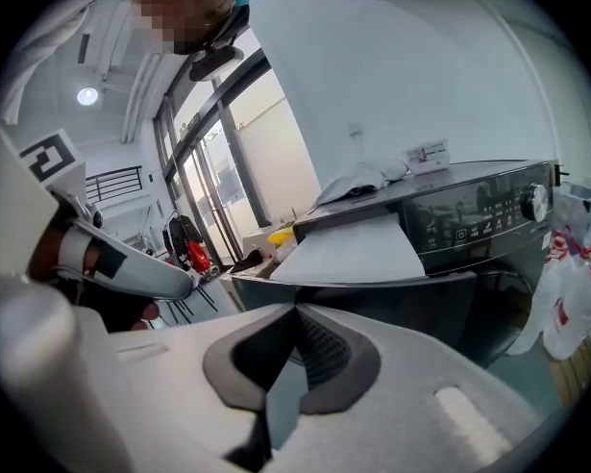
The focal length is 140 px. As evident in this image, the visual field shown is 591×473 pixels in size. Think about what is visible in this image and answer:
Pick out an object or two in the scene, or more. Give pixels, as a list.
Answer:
- dark washing machine (473, 221)

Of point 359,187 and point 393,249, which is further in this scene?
point 359,187

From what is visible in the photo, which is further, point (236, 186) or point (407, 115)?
point (236, 186)

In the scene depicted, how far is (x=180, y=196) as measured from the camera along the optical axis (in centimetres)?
265.7

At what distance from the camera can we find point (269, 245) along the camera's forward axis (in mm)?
1275

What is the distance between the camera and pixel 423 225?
0.171m

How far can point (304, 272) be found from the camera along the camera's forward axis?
0.158 metres

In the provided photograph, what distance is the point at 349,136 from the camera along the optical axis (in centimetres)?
84.4

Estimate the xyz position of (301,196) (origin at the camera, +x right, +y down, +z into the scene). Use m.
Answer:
(0.063, -0.434, 1.544)

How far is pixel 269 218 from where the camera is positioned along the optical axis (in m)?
1.837

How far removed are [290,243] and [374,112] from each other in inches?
41.47

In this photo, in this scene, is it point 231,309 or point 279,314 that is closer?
point 279,314

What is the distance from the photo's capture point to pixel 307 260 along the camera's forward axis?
0.603 feet

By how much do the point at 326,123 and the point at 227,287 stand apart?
5.057 feet

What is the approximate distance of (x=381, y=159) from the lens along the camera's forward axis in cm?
39.6

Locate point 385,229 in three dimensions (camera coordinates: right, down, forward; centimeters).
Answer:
(12.9, -1.0, 18.8)

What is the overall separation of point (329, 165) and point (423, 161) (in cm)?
72.2

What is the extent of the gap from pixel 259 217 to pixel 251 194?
315mm
